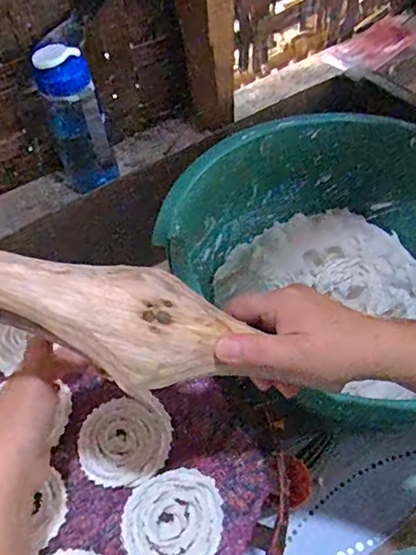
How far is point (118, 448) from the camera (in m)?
0.433
